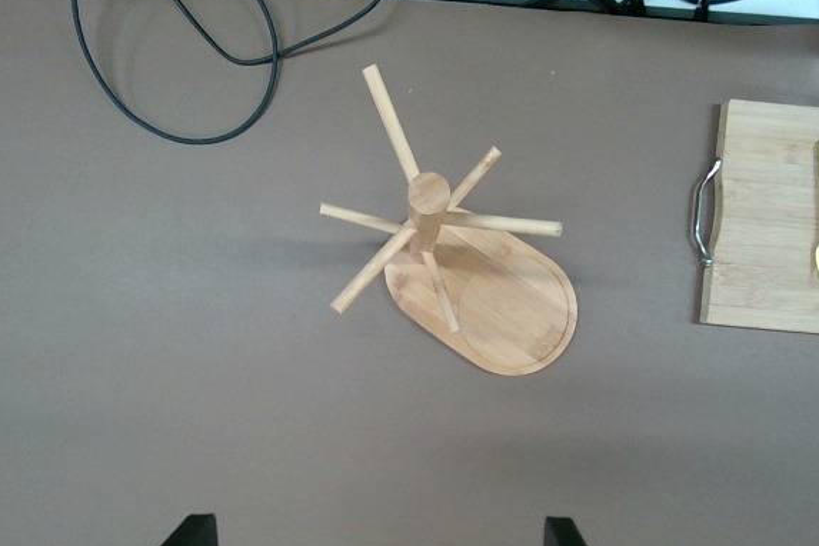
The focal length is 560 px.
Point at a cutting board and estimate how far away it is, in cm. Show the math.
Pixel: (761, 282)
Endpoints: (783, 329), (803, 108)
Size in the image = √((803 − 783)² + (329 − 108)²) = 222 px
Real size ≈ 23.6 cm
Distance = focal length × real size / size in the image = 560 × 23.6 / 222 = 59.5 cm
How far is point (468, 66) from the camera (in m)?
0.595
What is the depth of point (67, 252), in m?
0.594
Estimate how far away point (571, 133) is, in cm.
59.8
